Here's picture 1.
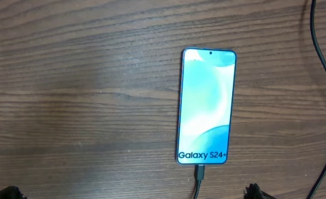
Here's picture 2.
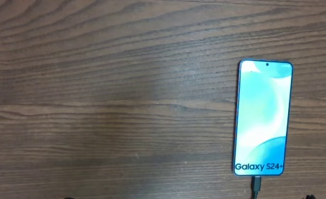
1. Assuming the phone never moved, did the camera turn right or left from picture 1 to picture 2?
left
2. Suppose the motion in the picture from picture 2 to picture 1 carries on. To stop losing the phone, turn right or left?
left
